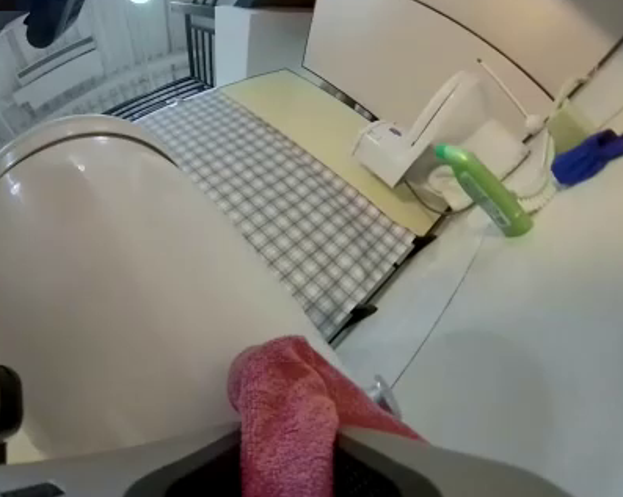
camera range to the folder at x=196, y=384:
not in this picture
checkered mat pixel:
x=294, y=207
nearer the camera, pixel x=463, y=206 or the folded red cloth at x=283, y=464:
the folded red cloth at x=283, y=464
